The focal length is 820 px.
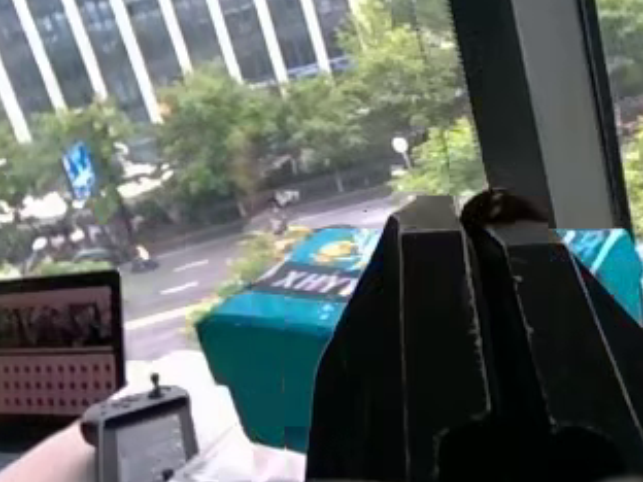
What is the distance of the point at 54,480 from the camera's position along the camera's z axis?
2.506 feet

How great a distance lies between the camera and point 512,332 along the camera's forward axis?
73 millimetres

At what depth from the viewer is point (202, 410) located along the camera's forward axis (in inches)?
29.96

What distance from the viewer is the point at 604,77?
2.647 ft

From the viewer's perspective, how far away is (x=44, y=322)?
1.069m

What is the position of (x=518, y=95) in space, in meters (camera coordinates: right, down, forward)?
(0.179, -0.133, 0.723)

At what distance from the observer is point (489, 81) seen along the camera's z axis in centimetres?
73.0

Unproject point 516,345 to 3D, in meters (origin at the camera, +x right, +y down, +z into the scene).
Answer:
(0.017, 0.009, 0.071)

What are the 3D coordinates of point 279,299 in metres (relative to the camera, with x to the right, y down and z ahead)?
(-0.024, 0.035, 0.500)

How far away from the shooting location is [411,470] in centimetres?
6.7

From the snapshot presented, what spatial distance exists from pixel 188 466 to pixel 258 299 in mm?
180

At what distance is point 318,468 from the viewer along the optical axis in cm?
7.2

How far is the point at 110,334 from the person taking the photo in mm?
1015
